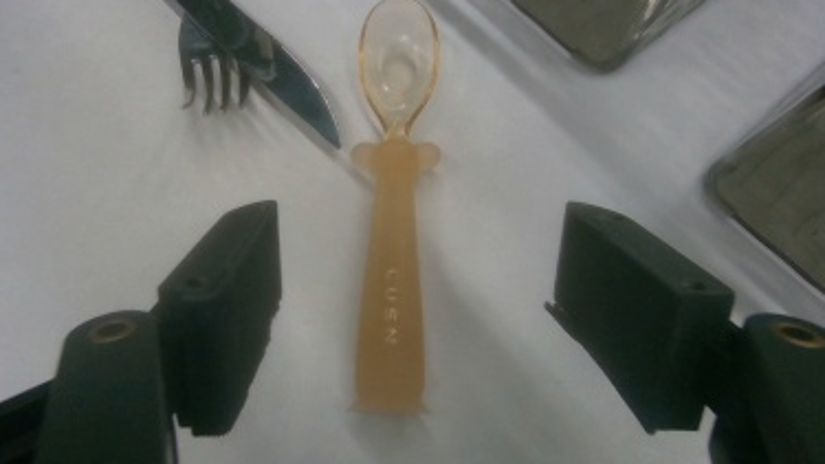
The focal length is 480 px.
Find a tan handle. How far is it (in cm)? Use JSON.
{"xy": [390, 337], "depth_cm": 12.1}
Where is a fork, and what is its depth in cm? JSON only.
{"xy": [199, 51], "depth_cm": 17.1}
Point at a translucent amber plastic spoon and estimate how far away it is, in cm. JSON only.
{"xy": [401, 49], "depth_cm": 17.2}
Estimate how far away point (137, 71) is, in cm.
17.1
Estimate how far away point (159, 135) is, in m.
0.16
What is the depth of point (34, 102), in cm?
16.7
